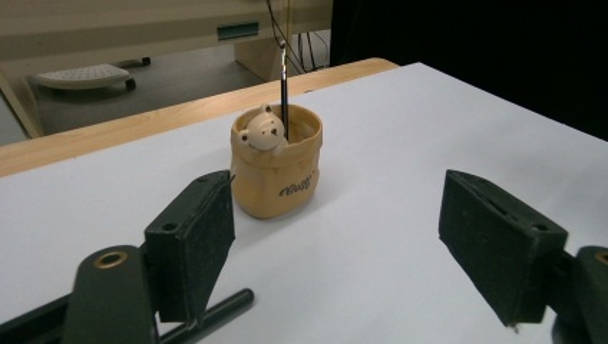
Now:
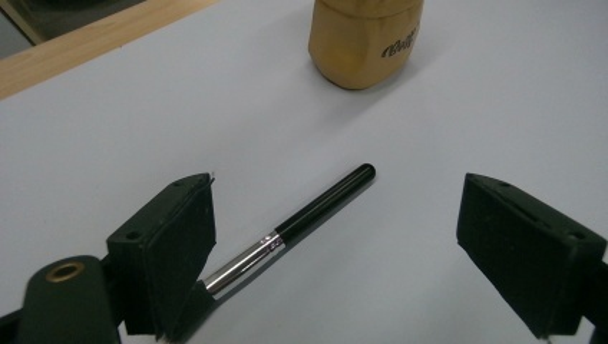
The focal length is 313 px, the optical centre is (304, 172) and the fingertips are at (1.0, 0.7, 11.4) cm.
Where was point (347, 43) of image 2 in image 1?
[250, 183]
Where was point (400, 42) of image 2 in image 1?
[295, 185]
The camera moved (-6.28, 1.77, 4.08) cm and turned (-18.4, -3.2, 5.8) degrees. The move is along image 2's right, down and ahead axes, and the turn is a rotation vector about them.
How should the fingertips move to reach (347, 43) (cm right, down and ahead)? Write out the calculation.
Match in image 1: (250, 183)
Lens distortion: small
With the camera's turn undone = (250, 183) rotated by (18.4, 3.2, -5.8) degrees = (262, 85)
Disparity in x = 262 - 347 = -85 px
Pixels from centre = 262 - 304 = -42 px
Depth = (focal length * move right - pixels from centre * move ahead) / disparity = (313 * (-6.28) - (-42) * 4.08) / (-85) = (-1965.64 - (-171.36)) / (-85) = -1794.28 / (-85) = 21.1 cm
Right of the camera = (x - centre x) * depth / focal length = (347 - 304) * 21.1 / 313 = 2.9 cm
Down from the camera = (y - centre y) * depth / focal length = (43 - 172) * 21.1 / 313 = -8.7 cm
Offset = (right, down, depth) - fingertips = (2.9, -8.7, 21.1) - (1.0, 0.7, 11.4) = (1.9, -9.4, 9.7) cm
Between the fingers? no
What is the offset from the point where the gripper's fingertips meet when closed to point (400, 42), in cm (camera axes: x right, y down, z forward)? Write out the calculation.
Match in image 1: (295, 185)
Lens distortion: small
With the camera's turn undone = (295, 185) rotated by (18.4, 3.2, -5.8) degrees = (309, 82)
Disparity in x = 309 - 400 = -91 px
Pixels from centre = 309 - 304 = 5 px
Depth = (focal length * move right - pixels from centre * move ahead) / disparity = (313 * (-6.28) - 5 * 4.08) / (-91) = (-1965.64 - 20.4) / (-91) = -1986.04 / (-91) = 21.8 cm
Right of the camera = (x - centre x) * depth / focal length = (400 - 304) * 21.8 / 313 = 6.7 cm
Down from the camera = (y - centre y) * depth / focal length = (42 - 172) * 21.8 / 313 = -9.1 cm
Offset = (right, down, depth) - fingertips = (6.7, -9.1, 21.8) - (1.0, 0.7, 11.4) = (5.7, -9.8, 10.4) cm
Between the fingers? no
